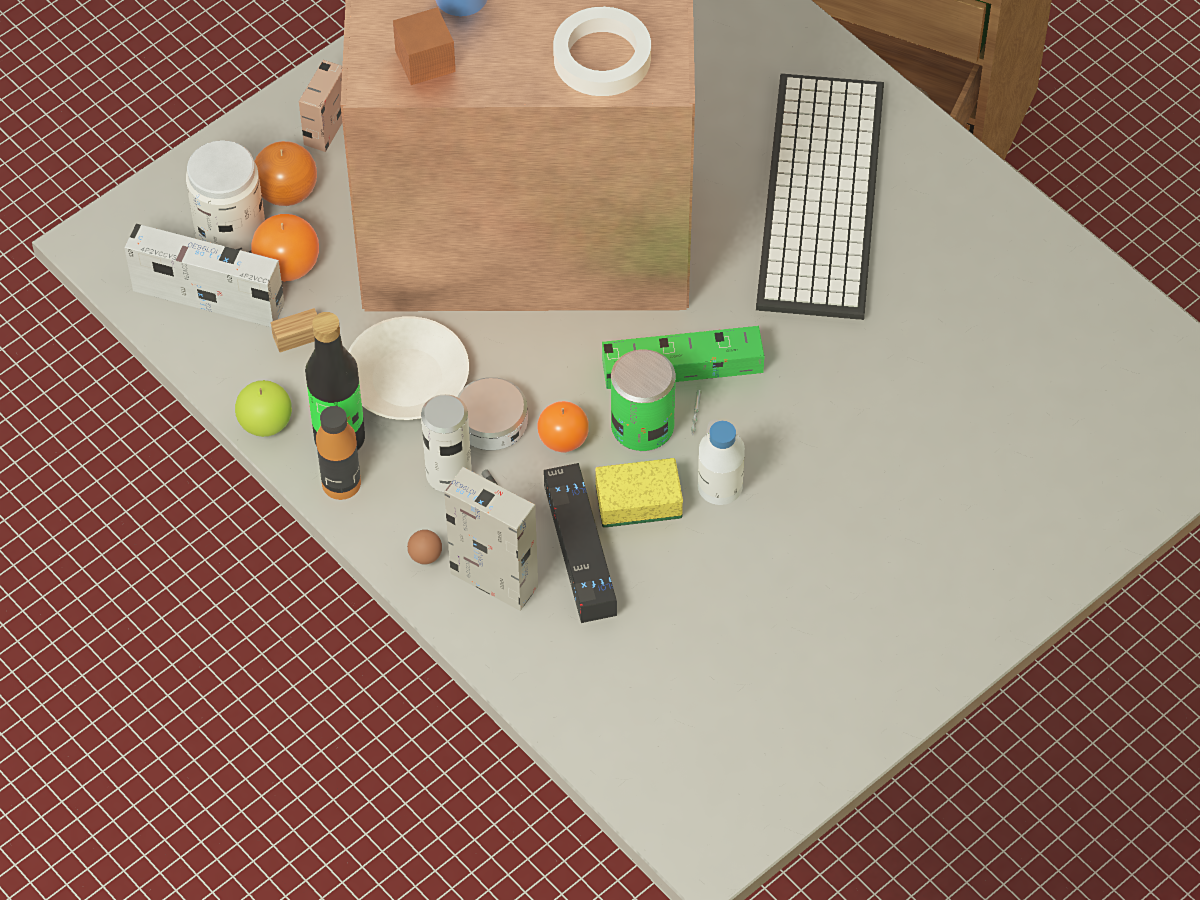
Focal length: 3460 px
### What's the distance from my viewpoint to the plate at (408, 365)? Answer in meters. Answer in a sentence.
Relative to the camera, the plate at (408, 365) sits at a depth of 4.09 m.

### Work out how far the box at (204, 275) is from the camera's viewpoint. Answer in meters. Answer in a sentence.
The camera's distance to the box at (204, 275) comes out to 4.08 m.

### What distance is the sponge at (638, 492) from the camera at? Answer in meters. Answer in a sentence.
The range from the camera to the sponge at (638, 492) is 3.95 m.

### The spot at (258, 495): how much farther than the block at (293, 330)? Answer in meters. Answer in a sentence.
Subtracting the depth of the block at (293, 330) from that of the spot at (258, 495) gives 0.96 m.

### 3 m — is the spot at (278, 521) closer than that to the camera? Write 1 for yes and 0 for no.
0

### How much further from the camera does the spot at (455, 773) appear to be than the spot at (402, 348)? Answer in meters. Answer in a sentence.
Subtracting the depth of the spot at (402, 348) from that of the spot at (455, 773) gives 0.69 m.

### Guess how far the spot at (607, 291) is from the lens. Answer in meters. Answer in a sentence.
Looking through the camera, the spot at (607, 291) is about 4.11 m away.

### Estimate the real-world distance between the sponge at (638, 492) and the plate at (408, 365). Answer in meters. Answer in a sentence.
Between the sponge at (638, 492) and the plate at (408, 365), the distance is 0.34 m.

